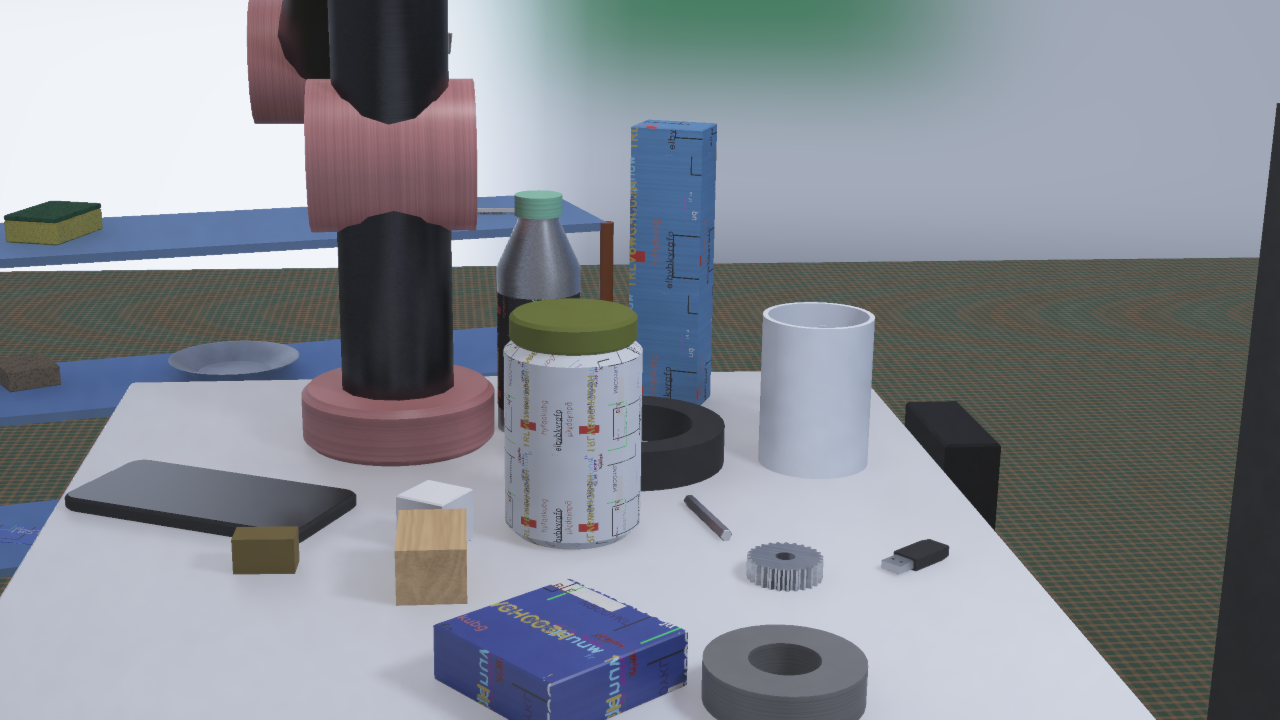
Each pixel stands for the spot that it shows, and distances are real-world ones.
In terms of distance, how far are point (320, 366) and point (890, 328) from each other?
2.789 m

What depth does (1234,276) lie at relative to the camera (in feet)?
18.005

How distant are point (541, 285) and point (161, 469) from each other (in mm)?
252

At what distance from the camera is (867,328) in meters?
1.006

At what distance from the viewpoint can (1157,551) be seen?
3.189 m

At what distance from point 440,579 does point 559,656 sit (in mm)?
130

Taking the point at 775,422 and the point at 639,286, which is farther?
the point at 639,286

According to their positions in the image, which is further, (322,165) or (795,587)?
(322,165)

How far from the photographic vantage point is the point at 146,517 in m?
0.929

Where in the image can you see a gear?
(784, 566)

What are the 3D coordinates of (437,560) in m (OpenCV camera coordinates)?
(-0.098, 0.097, 0.826)

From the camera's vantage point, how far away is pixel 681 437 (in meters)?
1.013

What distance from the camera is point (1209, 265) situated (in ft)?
18.520

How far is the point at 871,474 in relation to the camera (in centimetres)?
102.6

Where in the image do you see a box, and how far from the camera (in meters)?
(673, 254), 1.121 meters

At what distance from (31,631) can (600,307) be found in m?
0.327

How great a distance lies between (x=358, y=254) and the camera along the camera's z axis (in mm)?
1020

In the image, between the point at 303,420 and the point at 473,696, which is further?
the point at 303,420

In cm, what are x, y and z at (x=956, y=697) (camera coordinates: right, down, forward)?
(13.8, 14.7, 74.4)
